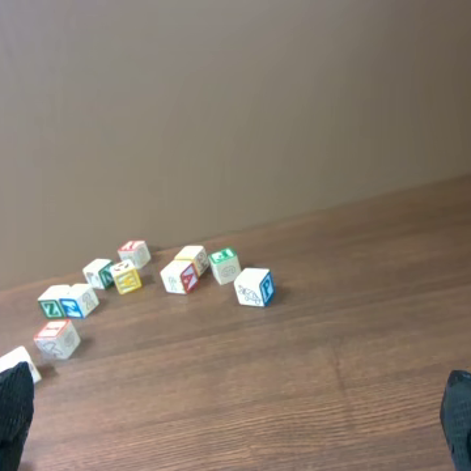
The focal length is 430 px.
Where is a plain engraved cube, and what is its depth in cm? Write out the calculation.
Location: (255, 281)
Endpoints: (234, 287), (274, 287)
Apparent span = 274 − 234 = 40 px
True span ≈ 4.2 cm
Distance from the camera = focal length × true span / apparent span = 430 × 4.2 / 40 = 45.1 cm
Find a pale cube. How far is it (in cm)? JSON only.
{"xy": [132, 253], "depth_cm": 59.8}
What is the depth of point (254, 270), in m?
0.466
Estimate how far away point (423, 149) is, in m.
0.607
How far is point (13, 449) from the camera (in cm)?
8.7
